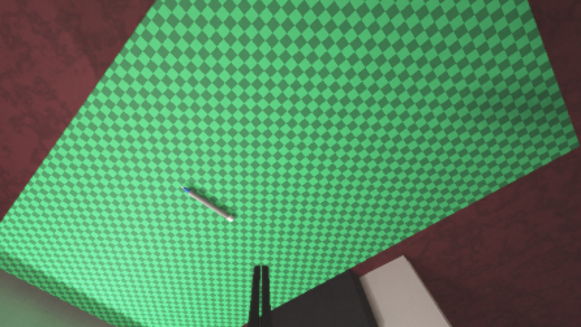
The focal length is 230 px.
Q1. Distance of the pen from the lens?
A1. 40.0 centimeters

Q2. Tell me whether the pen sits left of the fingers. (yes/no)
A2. yes

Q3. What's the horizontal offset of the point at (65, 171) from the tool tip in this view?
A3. left by 33.0 centimeters

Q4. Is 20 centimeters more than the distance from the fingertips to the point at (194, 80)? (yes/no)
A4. no

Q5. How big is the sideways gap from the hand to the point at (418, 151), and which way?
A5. right by 23.4 centimeters

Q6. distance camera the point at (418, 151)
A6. 35.6 centimeters

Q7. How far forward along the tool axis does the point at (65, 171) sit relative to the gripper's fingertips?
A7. 26.5 centimeters

